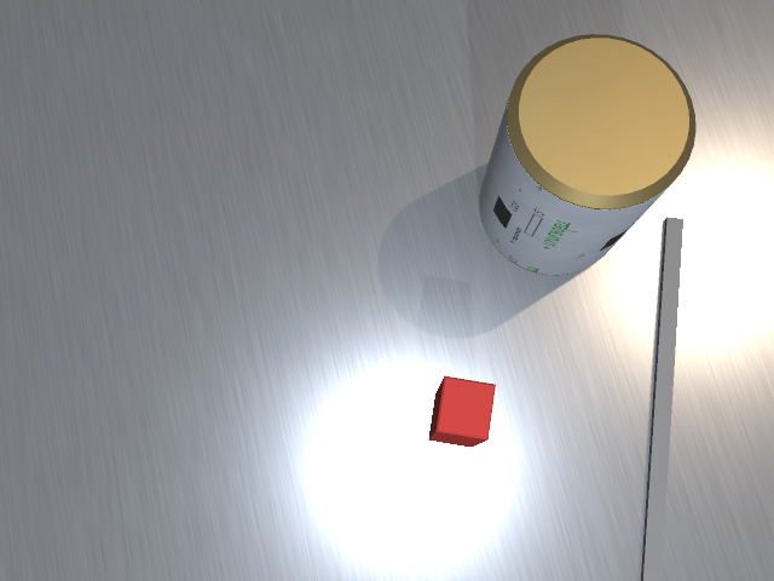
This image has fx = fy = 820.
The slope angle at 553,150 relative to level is 0°.
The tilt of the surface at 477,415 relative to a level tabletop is 0°.
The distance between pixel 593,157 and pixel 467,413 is 11.2 cm.
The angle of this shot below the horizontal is 77°.
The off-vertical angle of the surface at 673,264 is 90°.
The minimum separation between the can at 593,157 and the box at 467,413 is 7.0 cm.
